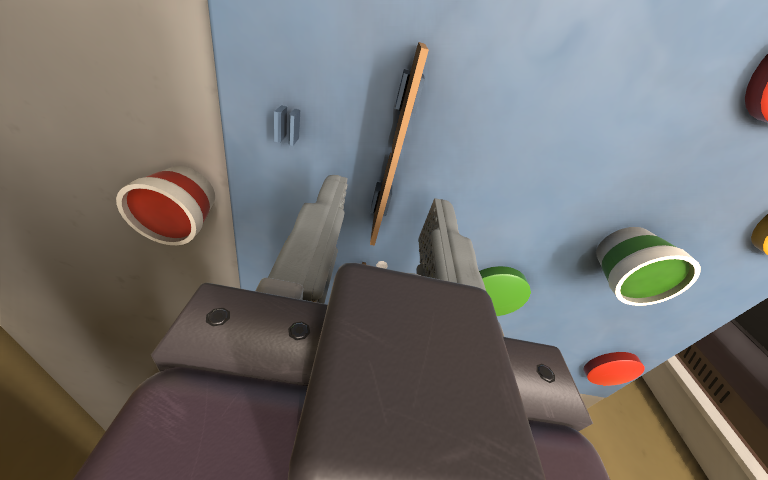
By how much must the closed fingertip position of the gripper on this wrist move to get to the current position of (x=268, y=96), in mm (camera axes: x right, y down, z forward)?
(-63, -61, 0)

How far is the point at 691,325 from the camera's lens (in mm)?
259

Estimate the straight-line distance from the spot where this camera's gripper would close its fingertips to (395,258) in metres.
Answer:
0.076

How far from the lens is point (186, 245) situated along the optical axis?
239 mm

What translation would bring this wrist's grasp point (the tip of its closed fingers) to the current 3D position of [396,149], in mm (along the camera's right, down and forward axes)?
(5, -28, -13)

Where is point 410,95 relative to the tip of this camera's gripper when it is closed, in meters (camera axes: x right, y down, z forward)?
(0.011, -0.047, -0.029)

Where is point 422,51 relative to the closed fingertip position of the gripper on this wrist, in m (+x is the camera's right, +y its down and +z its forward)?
(0.015, -0.060, -0.039)

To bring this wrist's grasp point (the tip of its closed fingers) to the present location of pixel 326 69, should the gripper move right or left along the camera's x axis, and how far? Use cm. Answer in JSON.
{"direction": "left", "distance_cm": 3.0}

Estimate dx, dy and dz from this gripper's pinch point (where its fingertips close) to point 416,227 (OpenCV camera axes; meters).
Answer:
(0.022, 0.007, 0.050)

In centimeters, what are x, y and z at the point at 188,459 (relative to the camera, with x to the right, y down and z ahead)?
(-3.0, 3.4, 4.5)

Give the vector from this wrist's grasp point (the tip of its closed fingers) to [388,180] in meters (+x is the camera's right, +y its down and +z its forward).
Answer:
(0.002, -0.015, -0.003)

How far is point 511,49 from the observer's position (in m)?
0.140

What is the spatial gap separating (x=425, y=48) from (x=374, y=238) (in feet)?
0.328

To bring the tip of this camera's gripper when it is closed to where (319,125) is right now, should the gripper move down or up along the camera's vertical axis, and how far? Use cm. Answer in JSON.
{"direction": "up", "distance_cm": 4.8}

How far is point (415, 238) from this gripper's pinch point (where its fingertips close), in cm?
6.2

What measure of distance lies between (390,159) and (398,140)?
18 mm

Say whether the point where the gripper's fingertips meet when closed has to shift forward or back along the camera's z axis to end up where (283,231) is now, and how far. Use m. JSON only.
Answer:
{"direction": "forward", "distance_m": 0.057}

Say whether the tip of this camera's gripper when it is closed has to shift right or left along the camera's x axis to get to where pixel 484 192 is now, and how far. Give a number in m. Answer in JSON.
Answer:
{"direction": "right", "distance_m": 0.063}

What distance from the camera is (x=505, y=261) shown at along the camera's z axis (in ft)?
0.731
